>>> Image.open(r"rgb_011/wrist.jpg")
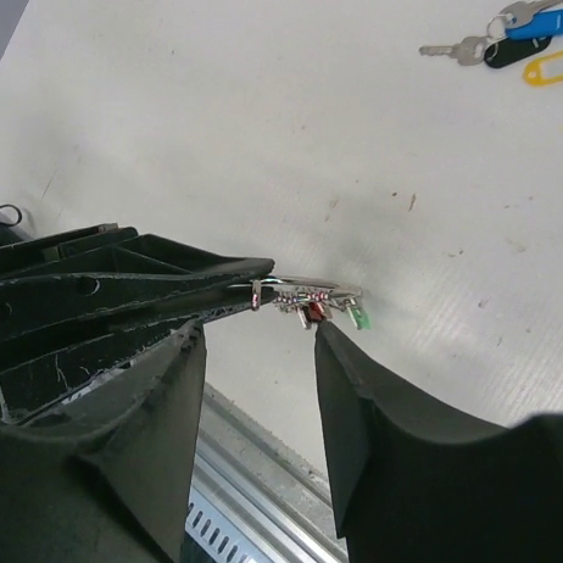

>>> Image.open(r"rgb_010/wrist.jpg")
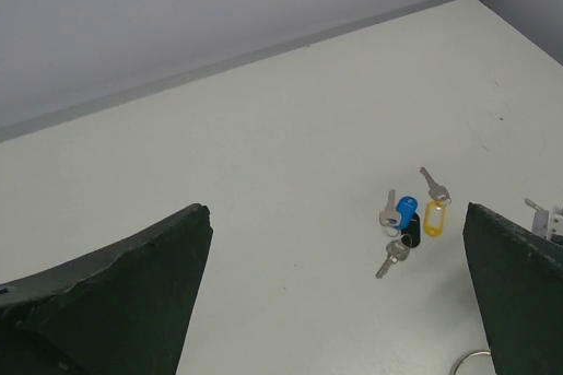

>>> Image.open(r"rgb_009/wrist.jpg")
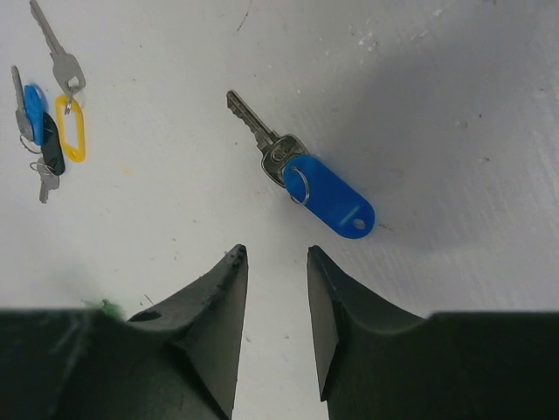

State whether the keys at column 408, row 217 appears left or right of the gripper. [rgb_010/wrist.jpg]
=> Right
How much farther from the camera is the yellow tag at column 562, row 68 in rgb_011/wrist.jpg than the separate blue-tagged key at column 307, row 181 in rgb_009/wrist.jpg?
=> 7.8 inches
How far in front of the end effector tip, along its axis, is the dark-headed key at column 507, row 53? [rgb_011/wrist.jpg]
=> 11.4 inches
